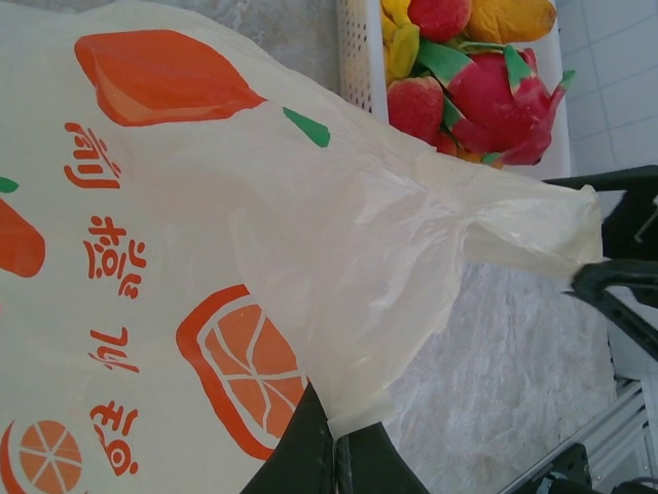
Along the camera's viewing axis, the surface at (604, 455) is 61.1 cm out.
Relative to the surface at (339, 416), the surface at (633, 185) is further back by 18.2 cm.
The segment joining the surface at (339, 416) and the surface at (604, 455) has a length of 74.3 cm.
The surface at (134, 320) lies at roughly 22.2 cm from the camera.
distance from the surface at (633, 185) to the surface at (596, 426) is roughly 52.0 cm
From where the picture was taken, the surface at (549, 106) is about 34.7 cm away.
